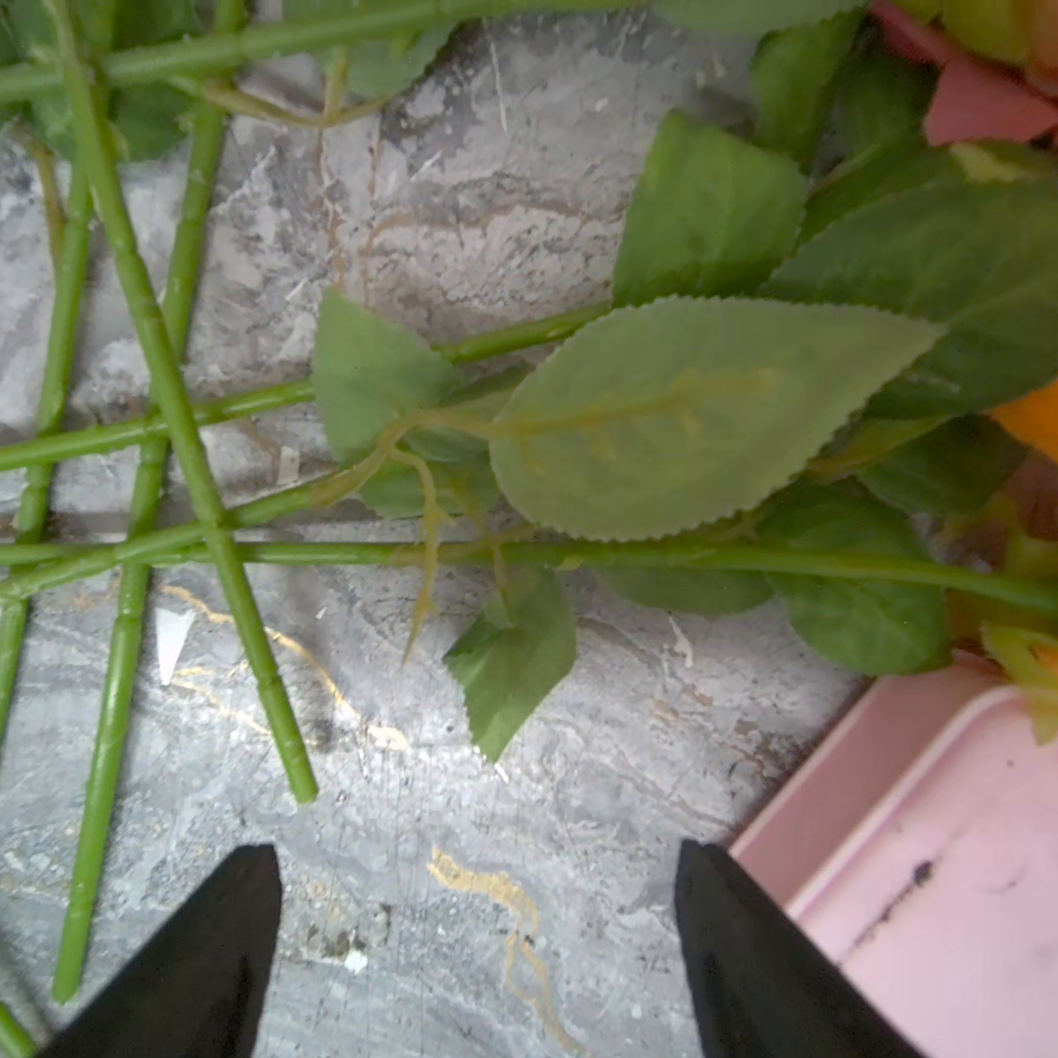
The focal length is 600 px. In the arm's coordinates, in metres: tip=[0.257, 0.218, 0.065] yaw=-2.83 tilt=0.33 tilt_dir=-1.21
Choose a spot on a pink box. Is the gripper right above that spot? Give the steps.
Pink box: pixel (1056, 914)
Where the gripper would land: (490, 743)
Error right in the image ≈ 0.119 m
Error up in the image ≈ -0.028 m
Image right, in the arm's axes = (cos(yaw), sin(yaw)) = (cos(-2.83), sin(-2.83)) = (-0.952, -0.307)
Image up, in the arm's axes = (-sin(yaw), cos(yaw)) = (0.307, -0.952)
Move = error right × image right + error up × image up = 0.119 × (-0.952, -0.307) + (-0.028) × (0.307, -0.952) = (-0.122, -0.010) m
Target = tip + move = (0.257, 0.218) + (-0.122, -0.010) = (0.135, 0.208) m
Length of the move = √((-0.122)² + (-0.010)²) = 0.122 m
Lined up (within 0.02 m)? 0.122 ≥ 0.02, so no
